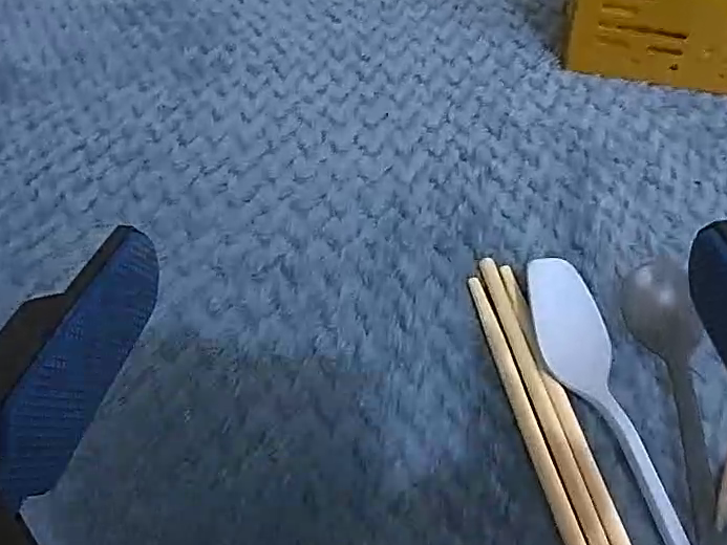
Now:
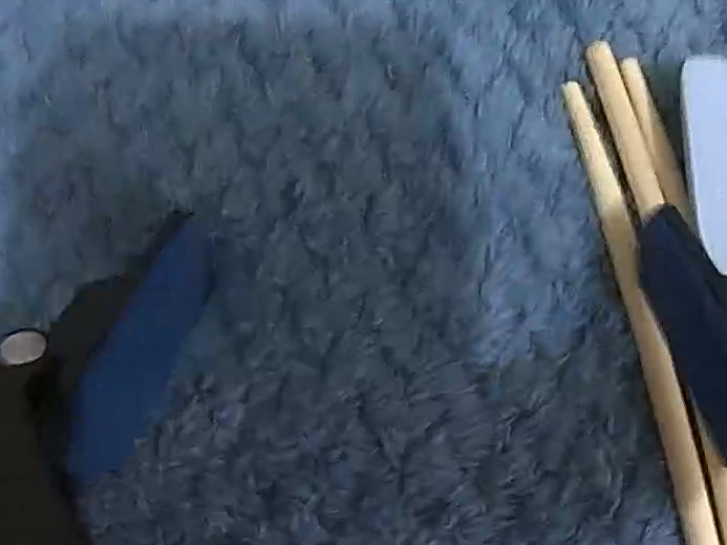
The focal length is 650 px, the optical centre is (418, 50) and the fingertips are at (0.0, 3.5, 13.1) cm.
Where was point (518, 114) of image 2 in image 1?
[439, 300]
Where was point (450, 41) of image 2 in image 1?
[399, 262]
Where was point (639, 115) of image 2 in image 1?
[511, 297]
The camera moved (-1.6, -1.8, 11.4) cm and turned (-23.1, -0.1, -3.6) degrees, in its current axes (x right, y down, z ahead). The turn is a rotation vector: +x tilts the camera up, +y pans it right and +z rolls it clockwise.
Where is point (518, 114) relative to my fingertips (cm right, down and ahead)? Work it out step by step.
In image 1: (439, 300)
Lens distortion: small
Corrected for the turn = (439, 300) rotated by (23.1, 0.1, 3.6) degrees = (432, 28)
Disparity in x = 432 - 518 = -86 px
Pixels from centre = 432 - 418 = 14 px
Depth = (focal length · move right - pixels from centre · move ahead) / disparity = (650 · (-1.6) - 14 · 11.4) / (-86) = (-1040 - 159.6) / (-86) = -1199.6 / (-86) = 13.9 cm
Right of the camera = (x - centre x) · depth / focal length = (518 - 418) · 13.9 / 650 = 2.1 cm
Down from the camera = (y - centre y) · depth / focal length = (114 - 50) · 13.9 / 650 = 1.4 cm
From the fingertips = (right, down, depth) - fingertips = (2.1, 1.4, 13.9) - (0.0, 3.5, 13.1) = (2.1, -2.1, 0.8) cm
If I closed now, would that point be between the fingertips? maybe
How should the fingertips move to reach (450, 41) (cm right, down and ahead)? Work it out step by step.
In image 1: (399, 262)
Lens distortion: small
Corrected for the turn = (399, 262) rotated by (23.1, 0.1, 3.6) degrees = (396, -9)
Disparity in x = 396 - 450 = -54 px
Pixels from centre = 396 - 418 = -22 px
Depth = (focal length · move right - pixels from centre · move ahead) / disparity = (650 · (-1.6) - (-22) · 11.4) / (-54) = (-1040 - (-250.8)) / (-54) = -789.2 / (-54) = 14.6 cm
Right of the camera = (x - centre x) · depth / focal length = (450 - 418) · 14.6 / 650 = 0.7 cm
Down from the camera = (y - centre y) · depth / focal length = (41 - 50) · 14.6 / 650 = -0.2 cm
From the fingertips = (right, down, depth) - fingertips = (0.7, -0.2, 14.6) - (0.0, 3.5, 13.1) = (0.7, -3.7, 1.5) cm
If I closed now, would that point be between the fingertips? no
